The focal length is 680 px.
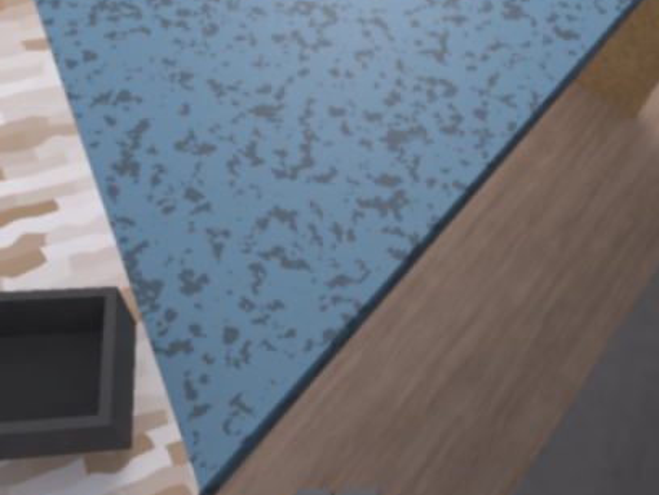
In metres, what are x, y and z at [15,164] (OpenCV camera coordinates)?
(-0.192, -0.049, 0.456)

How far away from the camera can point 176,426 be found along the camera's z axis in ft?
1.23

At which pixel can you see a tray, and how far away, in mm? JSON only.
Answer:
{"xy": [0, 377], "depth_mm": 383}

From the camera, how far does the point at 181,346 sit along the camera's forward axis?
1.309ft

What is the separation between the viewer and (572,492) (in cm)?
79.1

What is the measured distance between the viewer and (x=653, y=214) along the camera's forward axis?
5.057ft

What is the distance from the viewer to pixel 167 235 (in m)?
0.44

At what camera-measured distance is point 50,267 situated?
421 millimetres

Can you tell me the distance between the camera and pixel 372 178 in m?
0.46

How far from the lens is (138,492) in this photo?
14.06 inches
